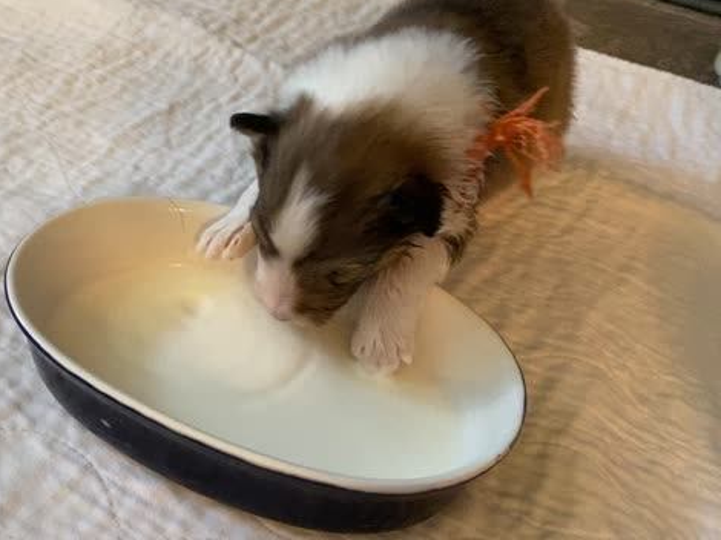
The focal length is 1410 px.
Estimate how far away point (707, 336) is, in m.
0.720
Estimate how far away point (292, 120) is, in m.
0.637
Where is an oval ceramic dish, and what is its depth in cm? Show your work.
Position in the image: (253, 375)
Opposite edges: (5, 278), (488, 467)
Apparent size = sqrt((488 - 5)^2 + (467 - 278)^2) = 519 px
Physical size ≈ 23.0 cm
Depth = focal length * physical size / apparent size = 1410 * 23.0 / 519 = 62.5 cm
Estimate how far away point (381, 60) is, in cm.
66.6
